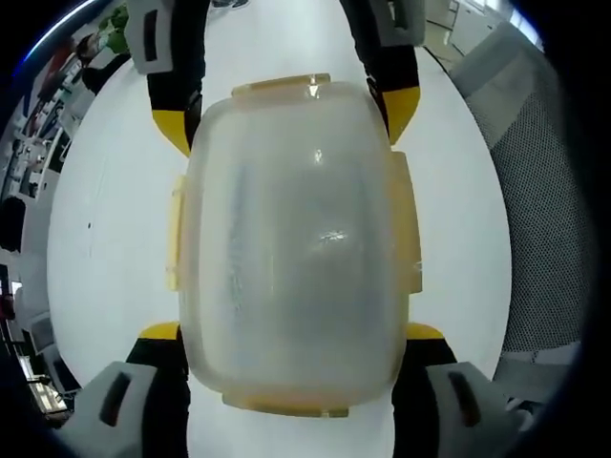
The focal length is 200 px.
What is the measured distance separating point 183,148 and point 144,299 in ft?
0.583

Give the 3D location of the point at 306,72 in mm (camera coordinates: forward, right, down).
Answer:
(187, 7, -187)

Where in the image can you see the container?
(296, 248)

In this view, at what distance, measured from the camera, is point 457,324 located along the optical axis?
12.1 cm

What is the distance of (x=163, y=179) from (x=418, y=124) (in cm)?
28.0

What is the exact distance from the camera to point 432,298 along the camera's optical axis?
13.0 centimetres

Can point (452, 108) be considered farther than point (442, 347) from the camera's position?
Yes

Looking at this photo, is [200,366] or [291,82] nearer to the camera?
[200,366]

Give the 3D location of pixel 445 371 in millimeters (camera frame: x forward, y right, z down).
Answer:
(47, 55, 53)

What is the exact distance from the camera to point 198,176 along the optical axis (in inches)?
3.67

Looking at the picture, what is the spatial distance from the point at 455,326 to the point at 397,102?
175mm

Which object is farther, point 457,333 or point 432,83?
point 432,83

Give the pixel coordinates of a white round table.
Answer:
(105, 248)

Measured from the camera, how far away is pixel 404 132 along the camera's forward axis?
6.24 inches

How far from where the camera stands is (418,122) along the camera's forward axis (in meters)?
0.158

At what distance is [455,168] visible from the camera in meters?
0.144

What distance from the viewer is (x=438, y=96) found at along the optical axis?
0.160 meters

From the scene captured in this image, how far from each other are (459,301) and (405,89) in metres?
0.164

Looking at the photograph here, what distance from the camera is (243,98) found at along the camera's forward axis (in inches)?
3.84
